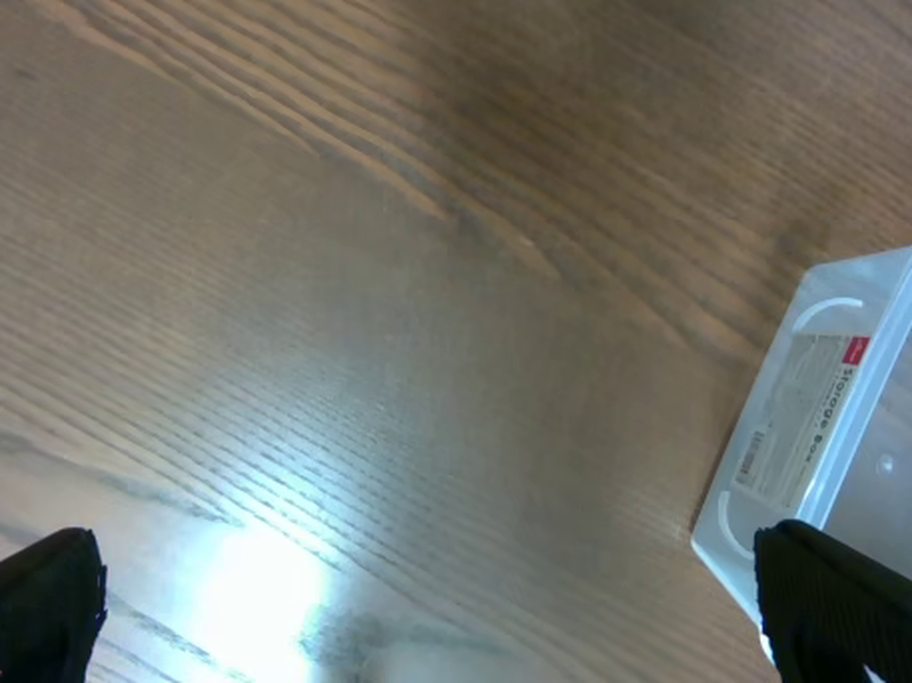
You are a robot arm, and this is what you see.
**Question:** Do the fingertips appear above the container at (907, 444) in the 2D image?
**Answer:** No.

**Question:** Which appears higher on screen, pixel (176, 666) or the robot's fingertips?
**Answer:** In the image, the robot's fingertips appear higher than pixel (176, 666).

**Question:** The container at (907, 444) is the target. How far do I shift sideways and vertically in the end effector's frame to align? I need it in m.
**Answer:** Go 0.244 meters to the right and 0.136 meters down.

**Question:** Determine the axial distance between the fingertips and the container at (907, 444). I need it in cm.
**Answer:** About 21.0 centimeters along the axis.

